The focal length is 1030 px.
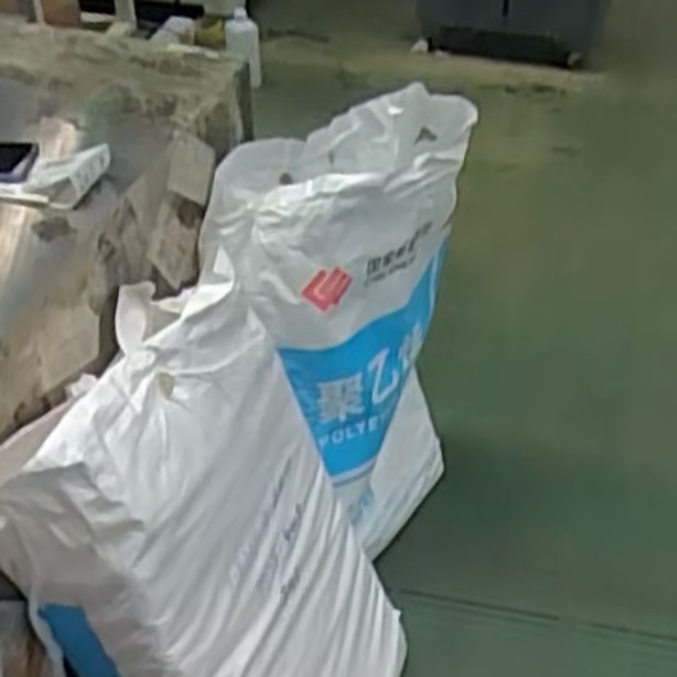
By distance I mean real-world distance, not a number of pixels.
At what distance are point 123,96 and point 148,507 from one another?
618mm

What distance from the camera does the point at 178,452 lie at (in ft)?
3.628

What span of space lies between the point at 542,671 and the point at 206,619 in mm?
723

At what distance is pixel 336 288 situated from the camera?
4.650 feet

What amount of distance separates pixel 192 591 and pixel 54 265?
390 millimetres

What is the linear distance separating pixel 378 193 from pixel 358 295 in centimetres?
15.9

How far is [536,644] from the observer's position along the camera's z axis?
1.690 m

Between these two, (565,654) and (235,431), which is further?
(565,654)

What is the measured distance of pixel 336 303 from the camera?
1435 millimetres

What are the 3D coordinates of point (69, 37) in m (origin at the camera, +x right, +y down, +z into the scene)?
(-0.388, -0.433, 1.524)

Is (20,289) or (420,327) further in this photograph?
(420,327)

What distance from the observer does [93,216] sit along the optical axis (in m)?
1.190

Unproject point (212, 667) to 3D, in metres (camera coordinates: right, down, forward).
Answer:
(-0.146, 0.380, 1.176)

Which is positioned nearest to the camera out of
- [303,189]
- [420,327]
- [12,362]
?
[12,362]

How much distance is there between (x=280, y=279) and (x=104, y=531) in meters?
0.475

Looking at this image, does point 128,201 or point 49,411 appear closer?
point 49,411

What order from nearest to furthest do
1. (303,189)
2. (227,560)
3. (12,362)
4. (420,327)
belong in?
(12,362) → (227,560) → (303,189) → (420,327)

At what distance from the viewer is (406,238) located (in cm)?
146.5

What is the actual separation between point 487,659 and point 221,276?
85.4 centimetres

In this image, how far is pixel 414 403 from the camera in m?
1.894

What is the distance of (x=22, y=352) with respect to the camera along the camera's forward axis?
1.074 metres

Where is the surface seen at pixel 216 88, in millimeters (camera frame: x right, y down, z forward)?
(-163, -334, 1412)

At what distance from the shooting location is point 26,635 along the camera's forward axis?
3.806 feet
